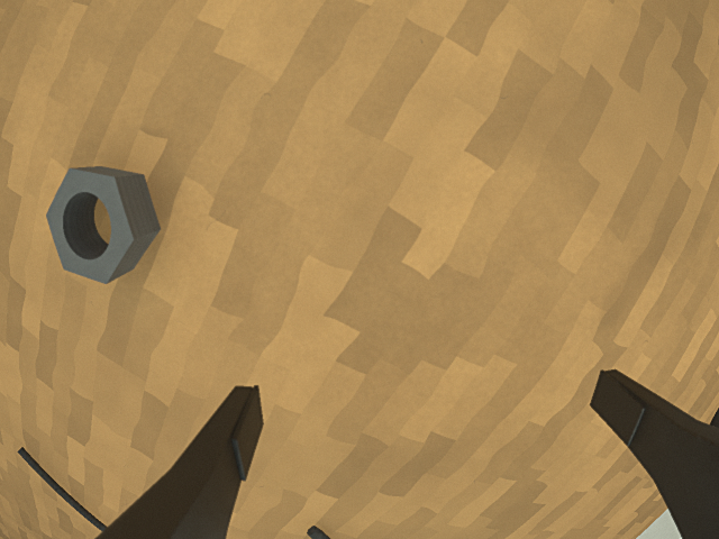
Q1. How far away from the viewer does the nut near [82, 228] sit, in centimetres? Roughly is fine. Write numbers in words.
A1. Nine centimetres.

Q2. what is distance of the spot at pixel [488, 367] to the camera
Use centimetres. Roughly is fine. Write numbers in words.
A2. Twelve centimetres.

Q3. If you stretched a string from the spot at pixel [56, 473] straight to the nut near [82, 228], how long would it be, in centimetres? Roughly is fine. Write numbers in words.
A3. Seventeen centimetres.

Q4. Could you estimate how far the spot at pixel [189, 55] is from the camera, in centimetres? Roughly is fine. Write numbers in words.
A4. Nine centimetres.

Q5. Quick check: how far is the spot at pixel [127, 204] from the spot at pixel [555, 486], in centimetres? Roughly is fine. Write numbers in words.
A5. Twenty-two centimetres.

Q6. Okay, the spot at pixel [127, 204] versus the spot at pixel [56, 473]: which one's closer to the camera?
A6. The spot at pixel [127, 204].

